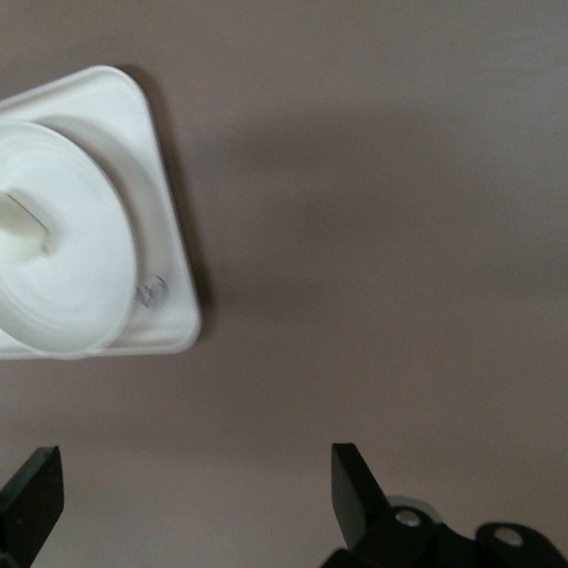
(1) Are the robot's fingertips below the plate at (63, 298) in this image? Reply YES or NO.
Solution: YES
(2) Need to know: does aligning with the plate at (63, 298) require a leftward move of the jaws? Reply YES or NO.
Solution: YES
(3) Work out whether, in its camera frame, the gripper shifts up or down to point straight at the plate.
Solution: up
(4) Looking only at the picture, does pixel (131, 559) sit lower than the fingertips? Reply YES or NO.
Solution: YES
